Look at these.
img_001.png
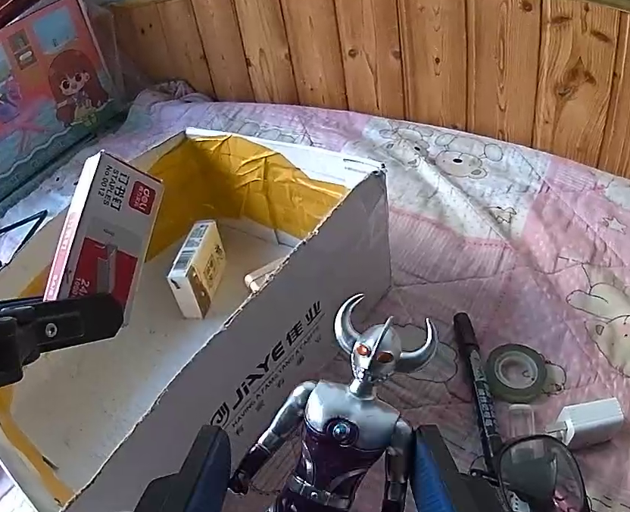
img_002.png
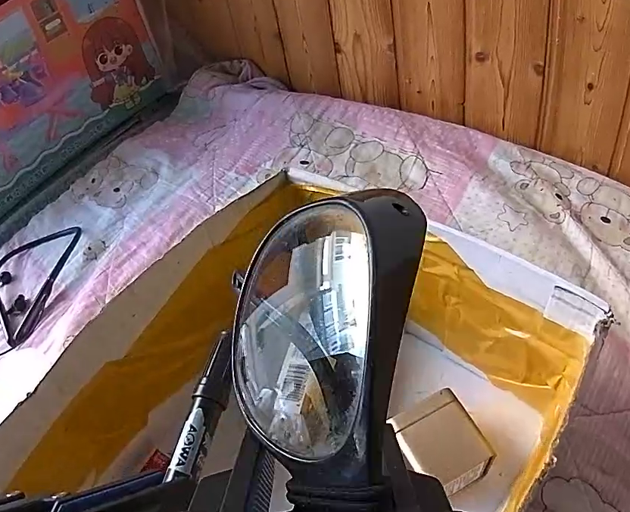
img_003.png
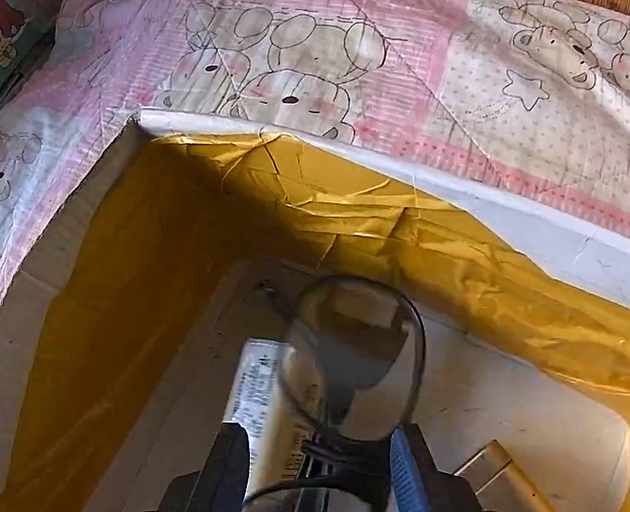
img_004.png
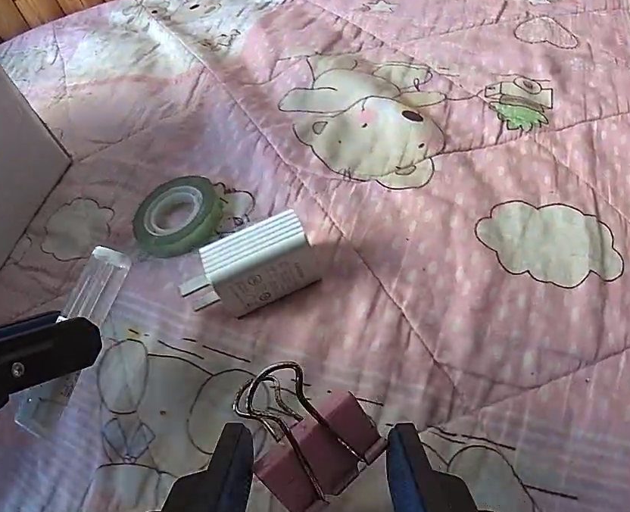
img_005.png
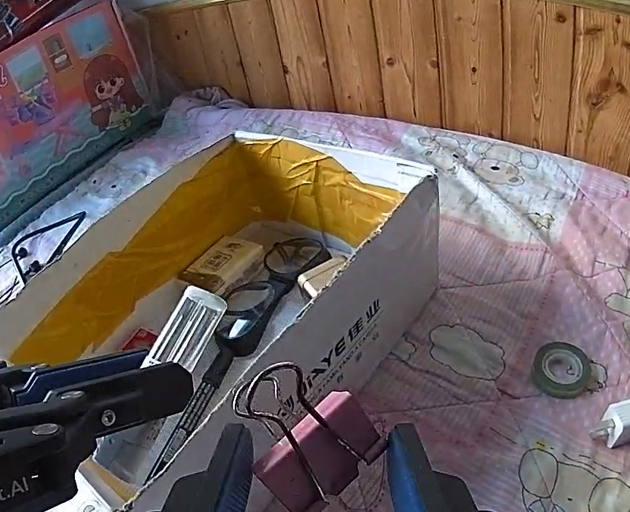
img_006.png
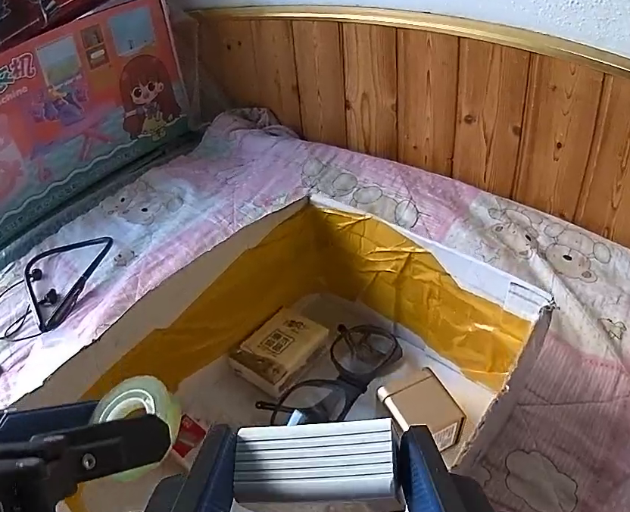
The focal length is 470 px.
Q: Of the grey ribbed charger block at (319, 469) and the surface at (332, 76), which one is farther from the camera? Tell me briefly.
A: The farther one is the surface at (332, 76).
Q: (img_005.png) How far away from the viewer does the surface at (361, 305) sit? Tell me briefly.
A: That's 0.286 metres.
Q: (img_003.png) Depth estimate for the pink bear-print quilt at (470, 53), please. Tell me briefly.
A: Roughly 0.284 metres from the viewpoint.
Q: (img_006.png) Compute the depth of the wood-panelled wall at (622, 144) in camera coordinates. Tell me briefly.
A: Approximately 0.445 metres.
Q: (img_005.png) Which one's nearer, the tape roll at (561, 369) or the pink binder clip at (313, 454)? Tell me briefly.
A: The pink binder clip is nearer.
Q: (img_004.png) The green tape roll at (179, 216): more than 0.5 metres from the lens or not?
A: no
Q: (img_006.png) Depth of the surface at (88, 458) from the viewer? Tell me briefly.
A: The depth is 0.126 metres.
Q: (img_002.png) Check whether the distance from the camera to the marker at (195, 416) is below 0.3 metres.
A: yes
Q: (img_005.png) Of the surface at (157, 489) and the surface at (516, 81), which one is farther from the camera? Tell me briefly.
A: The surface at (516, 81) is the farther one.
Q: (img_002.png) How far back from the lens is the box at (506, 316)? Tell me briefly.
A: It's roughly 0.252 metres from the lens.
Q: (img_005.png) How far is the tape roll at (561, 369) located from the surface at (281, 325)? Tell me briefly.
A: About 0.235 metres, straight-line.
